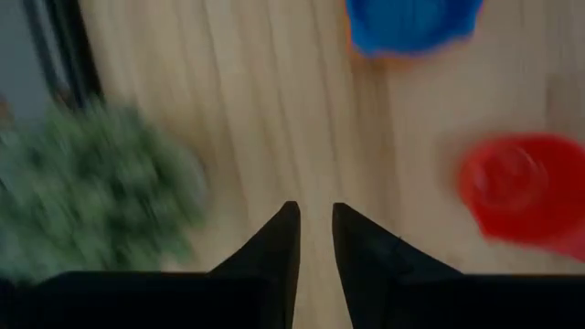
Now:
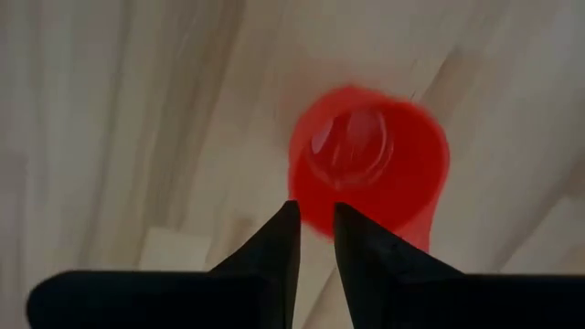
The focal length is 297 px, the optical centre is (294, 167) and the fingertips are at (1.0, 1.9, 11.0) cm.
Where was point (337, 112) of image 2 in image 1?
[484, 159]
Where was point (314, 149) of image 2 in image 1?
[481, 190]
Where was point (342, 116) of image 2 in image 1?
[489, 161]
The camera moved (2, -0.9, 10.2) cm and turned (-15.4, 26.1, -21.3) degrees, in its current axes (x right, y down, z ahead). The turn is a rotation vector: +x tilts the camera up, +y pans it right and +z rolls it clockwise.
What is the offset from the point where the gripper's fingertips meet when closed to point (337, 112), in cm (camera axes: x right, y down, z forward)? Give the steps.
Same point in image 1: (484, 159)
Lens distortion: small, but the shift is too small to rely on once the turn is undone
Depth ≈ 15.4 cm
Right of the camera = (x − centre x) × depth / focal length = (337 − 294) × 15.4 / 297 = 2.2 cm
Down from the camera = (y − centre y) × depth / focal length = (112 − 167) × 15.4 / 297 = -2.9 cm
Offset = (right, down, depth) − fingertips = (2.2, -2.9, 15.4) − (1.0, 1.9, 11.0) = (1.2, -4.8, 4.4) cm
Between the fingers? no
